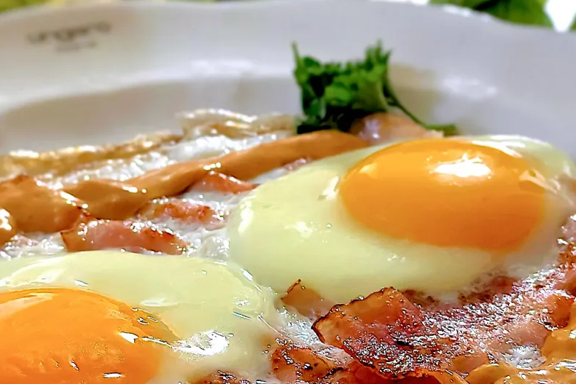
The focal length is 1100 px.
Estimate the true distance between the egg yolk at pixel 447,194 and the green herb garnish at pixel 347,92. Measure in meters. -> They're about 0.058 m apart.
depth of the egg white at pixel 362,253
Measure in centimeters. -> It's about 20.7 cm away.
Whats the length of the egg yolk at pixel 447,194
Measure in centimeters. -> Maybe 4.0 cm.
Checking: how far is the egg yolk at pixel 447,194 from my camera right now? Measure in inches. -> Estimated at 8.4 in.
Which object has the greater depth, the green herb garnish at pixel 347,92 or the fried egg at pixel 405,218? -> The green herb garnish is further.
